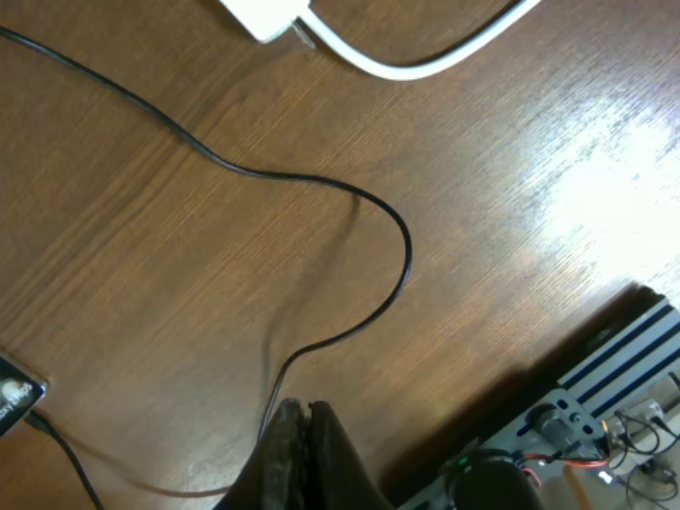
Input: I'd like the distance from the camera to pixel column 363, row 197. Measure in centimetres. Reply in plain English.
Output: Relative to the camera, pixel column 363, row 197 sits at a depth of 34 centimetres.
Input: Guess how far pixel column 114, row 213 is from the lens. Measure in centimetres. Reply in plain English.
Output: From the lens, pixel column 114, row 213 is about 32 centimetres away.
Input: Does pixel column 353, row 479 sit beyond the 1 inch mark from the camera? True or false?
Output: true
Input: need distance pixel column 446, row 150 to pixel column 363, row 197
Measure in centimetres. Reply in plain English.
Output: A straight line from pixel column 446, row 150 to pixel column 363, row 197 would be 7 centimetres long.
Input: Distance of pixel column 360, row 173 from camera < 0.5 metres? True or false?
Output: true
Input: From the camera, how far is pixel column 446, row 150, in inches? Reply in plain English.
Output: The depth of pixel column 446, row 150 is 13 inches.
